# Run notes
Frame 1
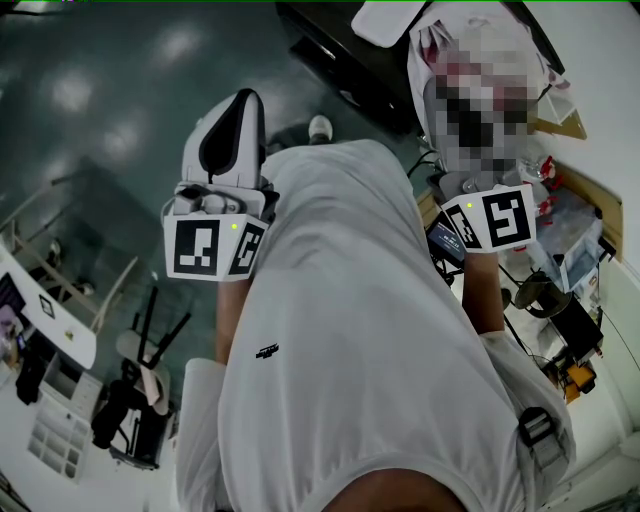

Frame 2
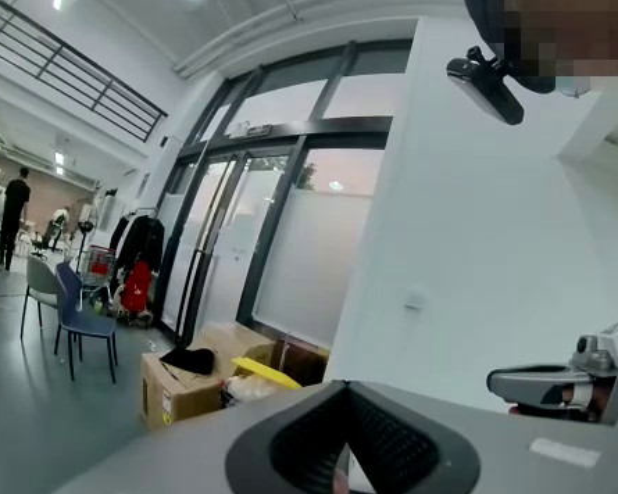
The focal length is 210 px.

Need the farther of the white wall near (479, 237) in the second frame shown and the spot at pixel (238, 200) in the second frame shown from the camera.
The spot at pixel (238, 200) in the second frame shown, by depth.
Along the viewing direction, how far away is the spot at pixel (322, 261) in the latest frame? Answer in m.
1.63 m, roughly.
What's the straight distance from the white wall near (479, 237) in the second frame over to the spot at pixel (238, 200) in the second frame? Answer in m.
Looks like 2.20 m.
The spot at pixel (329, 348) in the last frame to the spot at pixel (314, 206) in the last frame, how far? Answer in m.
Around 1.18 m.
